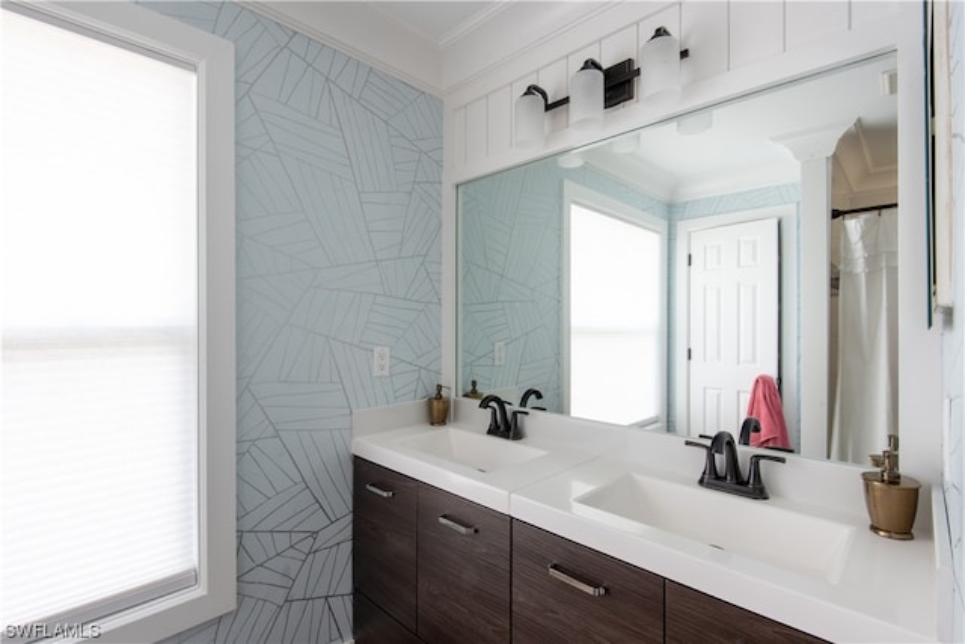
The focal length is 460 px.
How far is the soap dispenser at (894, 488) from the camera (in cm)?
94.8
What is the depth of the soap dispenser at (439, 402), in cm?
197.2
